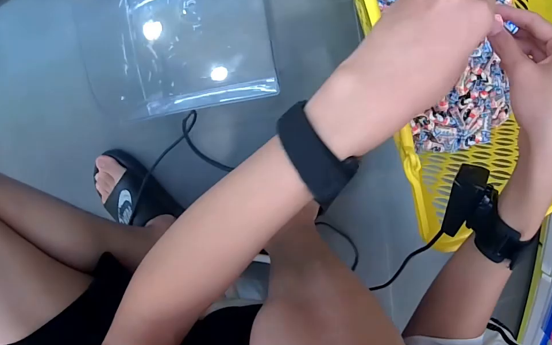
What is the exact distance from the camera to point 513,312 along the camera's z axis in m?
0.798

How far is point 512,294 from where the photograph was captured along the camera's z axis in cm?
76.9

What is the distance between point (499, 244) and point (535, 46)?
188 mm

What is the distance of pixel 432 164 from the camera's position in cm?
50.1

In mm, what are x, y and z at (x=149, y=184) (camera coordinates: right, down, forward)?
(-214, 25, 570)

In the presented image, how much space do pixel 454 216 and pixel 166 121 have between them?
0.452 metres

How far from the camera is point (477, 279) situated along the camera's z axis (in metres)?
0.280

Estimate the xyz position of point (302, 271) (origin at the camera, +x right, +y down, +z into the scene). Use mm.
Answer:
(23, 93, 322)

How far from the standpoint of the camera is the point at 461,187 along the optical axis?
11.14 inches

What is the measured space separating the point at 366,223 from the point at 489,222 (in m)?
0.387

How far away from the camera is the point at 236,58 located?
0.529 metres

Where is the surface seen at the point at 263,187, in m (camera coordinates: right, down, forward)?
(-0.008, 0.009, 0.224)

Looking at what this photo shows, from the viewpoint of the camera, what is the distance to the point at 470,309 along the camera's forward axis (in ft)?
0.940

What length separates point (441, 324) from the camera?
30.9 centimetres

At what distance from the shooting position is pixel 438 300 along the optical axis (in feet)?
1.047
